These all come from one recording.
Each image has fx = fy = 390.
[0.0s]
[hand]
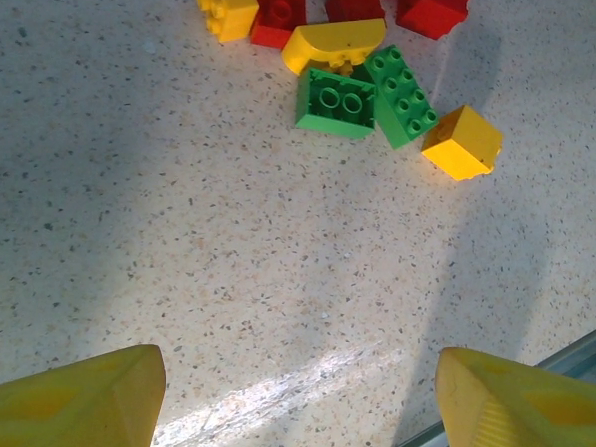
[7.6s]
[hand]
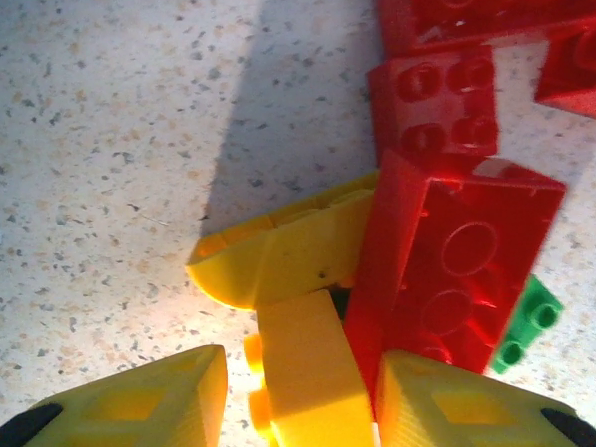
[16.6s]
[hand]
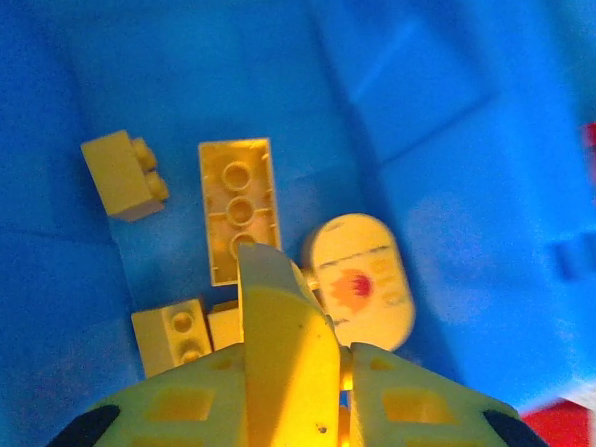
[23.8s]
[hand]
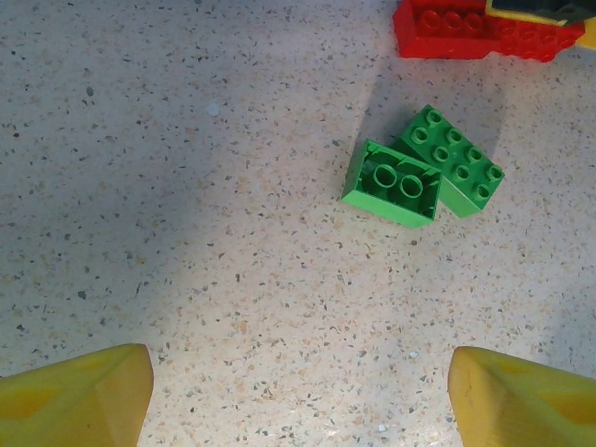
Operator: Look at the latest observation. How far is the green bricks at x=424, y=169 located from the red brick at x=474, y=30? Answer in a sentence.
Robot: My estimate is 10.5 centimeters.
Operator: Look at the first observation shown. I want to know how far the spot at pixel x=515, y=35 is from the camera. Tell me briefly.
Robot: Approximately 34.1 centimeters.
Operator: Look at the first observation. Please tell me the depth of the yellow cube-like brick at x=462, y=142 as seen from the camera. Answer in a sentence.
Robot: The depth is 26.2 centimeters.
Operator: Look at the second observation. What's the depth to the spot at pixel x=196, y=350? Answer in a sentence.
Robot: It's roughly 8.5 centimeters from the lens.
